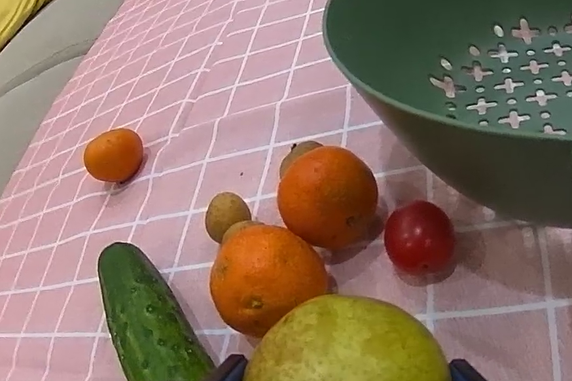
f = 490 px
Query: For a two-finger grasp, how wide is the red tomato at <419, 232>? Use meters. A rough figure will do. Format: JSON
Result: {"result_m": 0.03}
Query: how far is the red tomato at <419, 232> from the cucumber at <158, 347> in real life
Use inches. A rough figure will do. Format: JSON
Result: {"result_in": 5}
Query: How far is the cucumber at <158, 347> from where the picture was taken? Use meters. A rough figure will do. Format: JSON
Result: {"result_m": 0.19}
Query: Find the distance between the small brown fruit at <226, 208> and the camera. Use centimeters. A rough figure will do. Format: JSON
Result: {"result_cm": 23}
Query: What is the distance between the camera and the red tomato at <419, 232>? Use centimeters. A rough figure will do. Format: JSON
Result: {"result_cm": 19}
